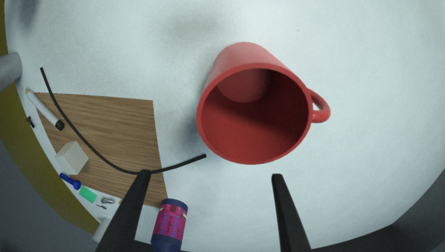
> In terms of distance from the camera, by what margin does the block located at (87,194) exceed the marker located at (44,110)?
5.8 inches.
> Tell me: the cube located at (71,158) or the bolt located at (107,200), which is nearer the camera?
The cube.
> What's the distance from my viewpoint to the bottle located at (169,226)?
11.0 inches.
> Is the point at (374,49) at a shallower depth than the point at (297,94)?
No.
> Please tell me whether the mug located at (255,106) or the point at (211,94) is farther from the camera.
The mug located at (255,106).
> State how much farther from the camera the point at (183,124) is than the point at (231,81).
1.6 inches.
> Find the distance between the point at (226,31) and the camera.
6.2 inches.
